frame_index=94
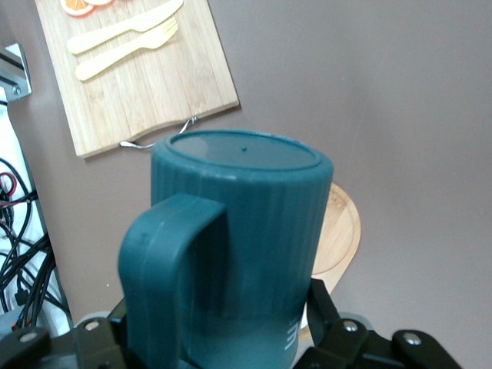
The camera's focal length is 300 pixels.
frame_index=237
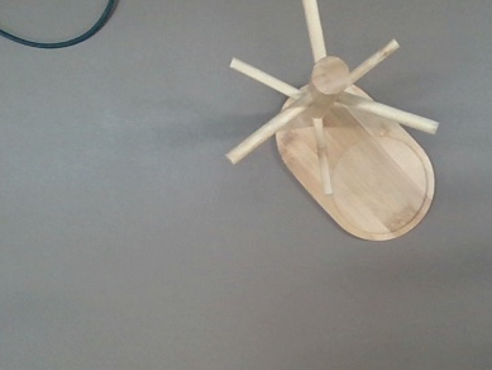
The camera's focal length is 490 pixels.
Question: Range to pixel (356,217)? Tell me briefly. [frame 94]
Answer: About 38.3 cm from the camera.

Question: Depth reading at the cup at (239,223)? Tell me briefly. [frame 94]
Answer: It's roughly 10.0 cm from the lens.

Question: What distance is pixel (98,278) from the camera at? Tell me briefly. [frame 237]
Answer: Pixel (98,278) sits about 63.7 cm away.

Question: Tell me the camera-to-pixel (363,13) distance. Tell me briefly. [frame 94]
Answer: Estimated at 40.2 cm.

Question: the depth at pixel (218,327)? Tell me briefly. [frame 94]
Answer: The depth is 11.4 cm.

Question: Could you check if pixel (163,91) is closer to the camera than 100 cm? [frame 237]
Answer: yes

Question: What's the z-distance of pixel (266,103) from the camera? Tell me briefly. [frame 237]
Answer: 60.9 cm, roughly.

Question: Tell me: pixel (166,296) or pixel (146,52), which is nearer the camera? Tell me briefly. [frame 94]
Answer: Pixel (166,296) is closer to the camera.

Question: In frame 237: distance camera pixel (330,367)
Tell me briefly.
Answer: Around 61.5 cm.

